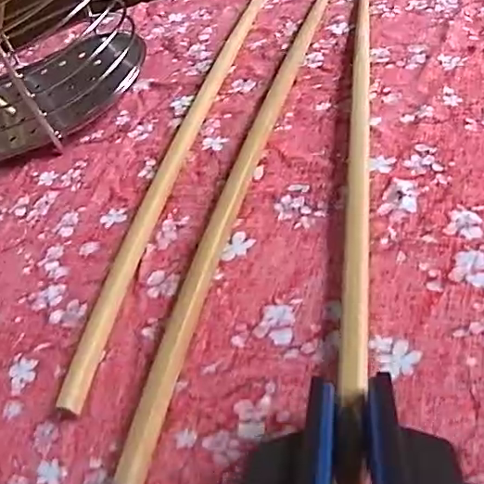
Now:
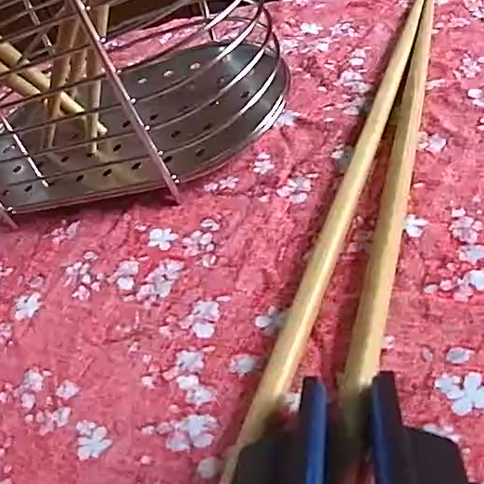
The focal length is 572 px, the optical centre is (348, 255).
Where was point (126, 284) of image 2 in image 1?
[20, 211]
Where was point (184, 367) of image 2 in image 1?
[50, 257]
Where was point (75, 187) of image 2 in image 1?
out of view
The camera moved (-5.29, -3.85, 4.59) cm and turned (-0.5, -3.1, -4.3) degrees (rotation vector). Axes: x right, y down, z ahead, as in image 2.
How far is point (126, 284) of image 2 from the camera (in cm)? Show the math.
Match in image 1: (20, 211)
Lens distortion: too large to triangulate
Depth ~ 16.8 cm
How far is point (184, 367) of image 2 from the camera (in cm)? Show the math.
Match in image 1: (50, 257)
Lens distortion: too large to triangulate
Depth ~ 14.5 cm
